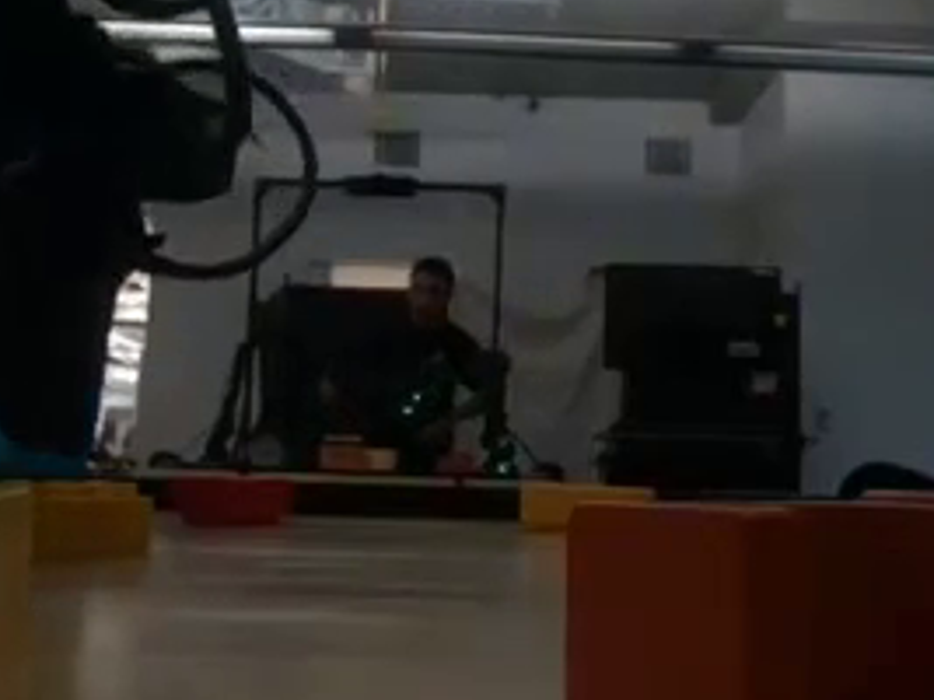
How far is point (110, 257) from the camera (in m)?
0.37
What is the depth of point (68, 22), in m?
0.38
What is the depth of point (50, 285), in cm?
37.0
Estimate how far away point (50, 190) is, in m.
0.31
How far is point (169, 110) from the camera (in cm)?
40.5
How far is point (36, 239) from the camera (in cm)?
34.7
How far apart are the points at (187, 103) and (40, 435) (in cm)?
13.1
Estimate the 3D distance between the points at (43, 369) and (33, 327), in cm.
1.5
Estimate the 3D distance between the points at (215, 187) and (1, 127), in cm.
8.1
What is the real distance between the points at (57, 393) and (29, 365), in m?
0.01
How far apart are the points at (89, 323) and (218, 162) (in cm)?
7.8
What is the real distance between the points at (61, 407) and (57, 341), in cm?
2.3
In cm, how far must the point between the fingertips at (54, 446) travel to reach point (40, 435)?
1.6
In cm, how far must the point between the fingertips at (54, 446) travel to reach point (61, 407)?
2.9
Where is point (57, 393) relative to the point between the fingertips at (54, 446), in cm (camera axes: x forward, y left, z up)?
-2.4, -1.0, 1.9
